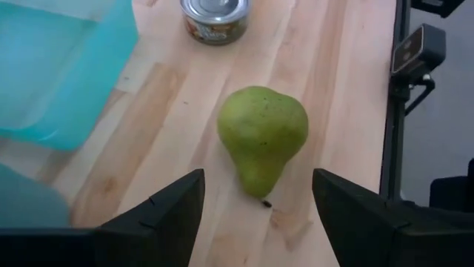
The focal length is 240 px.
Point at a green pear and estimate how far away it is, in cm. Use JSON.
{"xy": [262, 117], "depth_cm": 18.2}
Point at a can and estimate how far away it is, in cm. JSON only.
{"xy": [215, 17], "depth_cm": 27.1}
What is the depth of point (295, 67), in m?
0.292
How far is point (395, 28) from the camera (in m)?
0.327
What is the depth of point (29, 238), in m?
0.034
